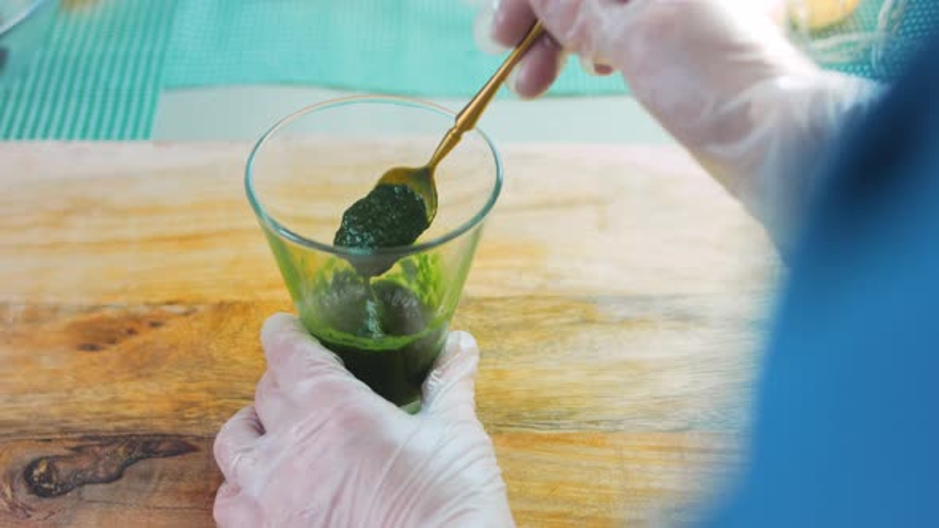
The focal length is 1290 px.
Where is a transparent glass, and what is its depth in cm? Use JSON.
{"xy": [414, 272], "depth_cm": 42.2}
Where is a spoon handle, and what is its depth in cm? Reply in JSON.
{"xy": [484, 96], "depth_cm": 42.2}
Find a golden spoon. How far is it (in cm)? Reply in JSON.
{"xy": [417, 183], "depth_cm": 42.6}
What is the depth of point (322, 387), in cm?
41.7
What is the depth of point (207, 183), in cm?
53.6
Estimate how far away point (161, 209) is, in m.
0.526
